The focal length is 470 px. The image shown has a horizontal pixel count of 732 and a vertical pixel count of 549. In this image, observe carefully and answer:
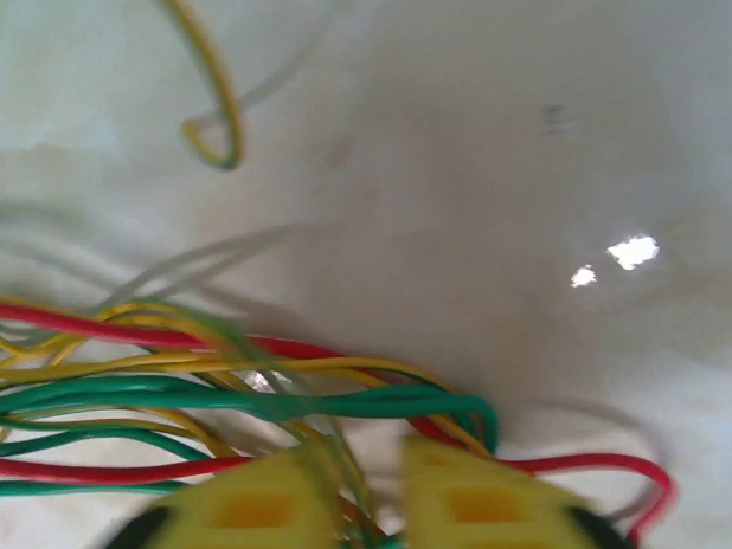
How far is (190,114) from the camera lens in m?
0.075

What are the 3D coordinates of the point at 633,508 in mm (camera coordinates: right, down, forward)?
(57, 50, 97)

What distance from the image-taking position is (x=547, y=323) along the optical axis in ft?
0.269

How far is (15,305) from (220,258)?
45 mm

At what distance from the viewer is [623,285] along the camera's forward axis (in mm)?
77

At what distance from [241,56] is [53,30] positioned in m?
0.030

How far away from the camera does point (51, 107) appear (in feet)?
0.255

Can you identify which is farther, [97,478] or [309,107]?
[97,478]

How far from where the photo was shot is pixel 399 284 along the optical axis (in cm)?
8.3

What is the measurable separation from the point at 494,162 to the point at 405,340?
0.036 meters

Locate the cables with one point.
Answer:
(286, 401)

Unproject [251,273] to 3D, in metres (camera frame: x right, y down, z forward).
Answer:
(-0.021, 0.000, 0.086)

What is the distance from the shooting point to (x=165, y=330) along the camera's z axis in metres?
0.088

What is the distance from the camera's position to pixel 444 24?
2.57 inches

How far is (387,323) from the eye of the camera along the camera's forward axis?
0.284 ft

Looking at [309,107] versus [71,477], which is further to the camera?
[71,477]

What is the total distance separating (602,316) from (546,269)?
0.045 ft

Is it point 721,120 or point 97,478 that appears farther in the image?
point 97,478
